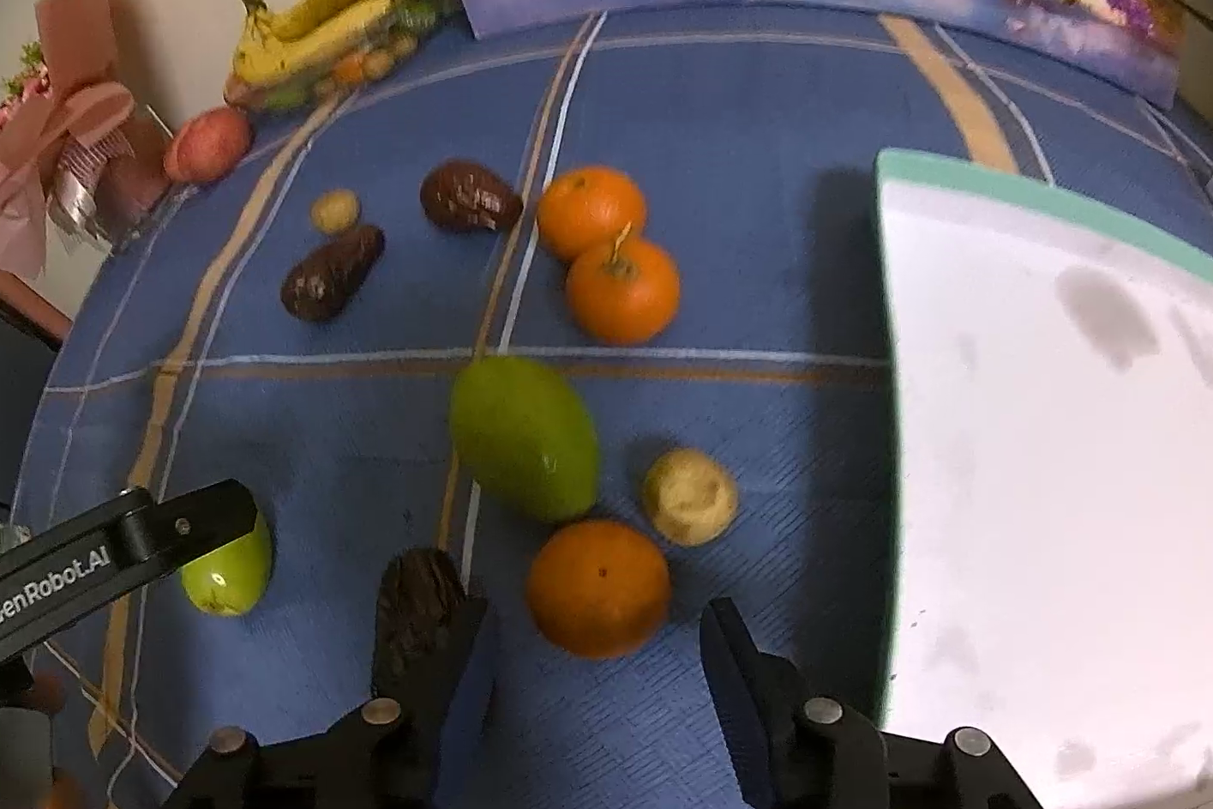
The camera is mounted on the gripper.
Suppose the camera were aimed squarely at the orange at [599, 587]. Which way, right or left, should it pan to center the dark fruit at [414, 589]?
Options: right | left
left
Placing a thin print of this photo face up on a lightbox and looking down, which side would the dark fruit at [414, 589] appear on: left or right?
Options: right | left
left
